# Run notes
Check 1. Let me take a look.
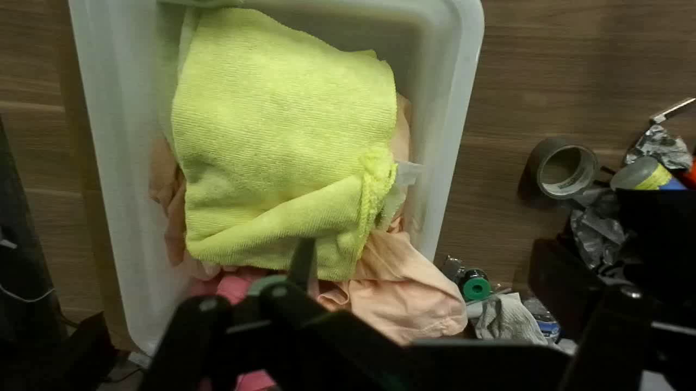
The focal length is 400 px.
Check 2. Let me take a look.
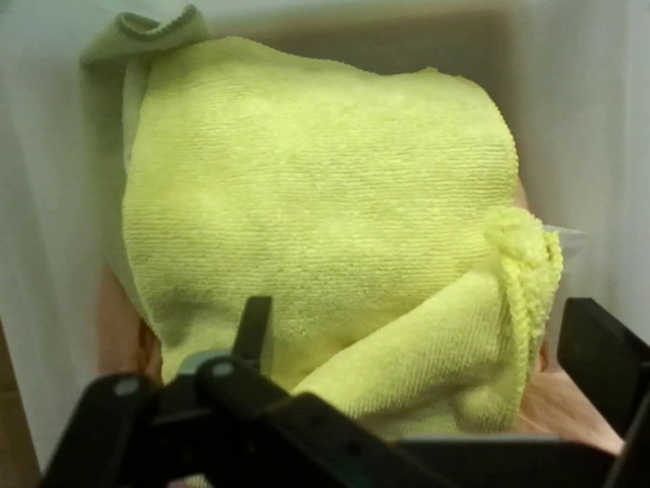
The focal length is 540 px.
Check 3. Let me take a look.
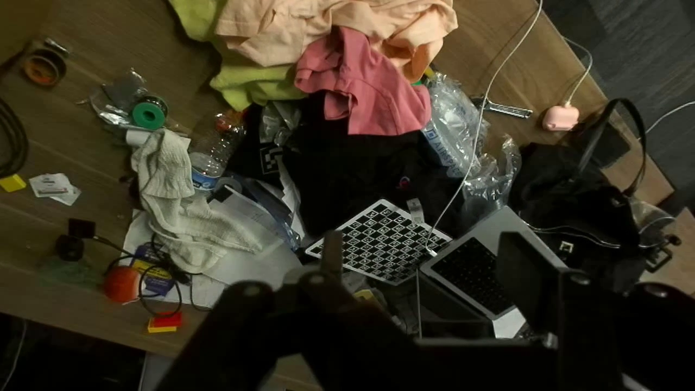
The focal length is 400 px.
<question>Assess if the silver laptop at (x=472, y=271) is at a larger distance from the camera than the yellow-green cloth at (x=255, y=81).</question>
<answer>yes</answer>
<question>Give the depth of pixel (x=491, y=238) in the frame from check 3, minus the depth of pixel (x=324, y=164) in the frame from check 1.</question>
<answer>500 mm</answer>
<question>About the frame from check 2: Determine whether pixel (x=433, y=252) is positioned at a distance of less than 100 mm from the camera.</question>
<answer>no</answer>
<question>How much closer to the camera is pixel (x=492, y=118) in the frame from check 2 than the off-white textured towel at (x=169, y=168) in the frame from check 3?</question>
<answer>453 mm</answer>
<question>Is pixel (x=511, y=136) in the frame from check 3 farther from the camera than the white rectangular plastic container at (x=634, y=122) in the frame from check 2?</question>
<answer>yes</answer>
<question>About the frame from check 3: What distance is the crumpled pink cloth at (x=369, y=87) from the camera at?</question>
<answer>609 mm</answer>
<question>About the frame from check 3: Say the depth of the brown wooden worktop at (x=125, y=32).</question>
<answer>602 mm</answer>
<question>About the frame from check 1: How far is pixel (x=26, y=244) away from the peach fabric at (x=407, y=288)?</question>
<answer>2044 mm</answer>
